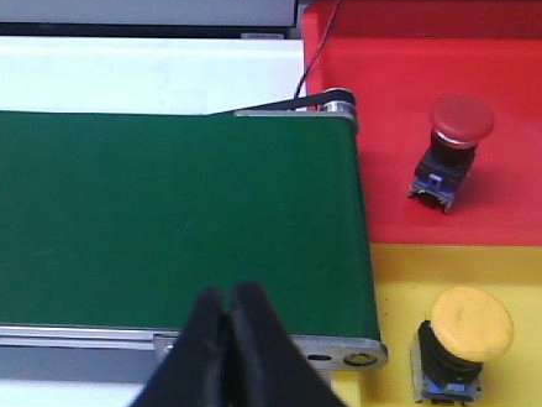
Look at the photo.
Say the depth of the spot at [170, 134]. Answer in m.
0.376 m

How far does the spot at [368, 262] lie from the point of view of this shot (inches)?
13.0 in

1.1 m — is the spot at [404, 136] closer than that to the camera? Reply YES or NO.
YES

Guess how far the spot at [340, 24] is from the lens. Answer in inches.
20.8 in

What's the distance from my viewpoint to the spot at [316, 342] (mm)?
301 mm

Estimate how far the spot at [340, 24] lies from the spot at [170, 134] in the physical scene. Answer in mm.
227 mm

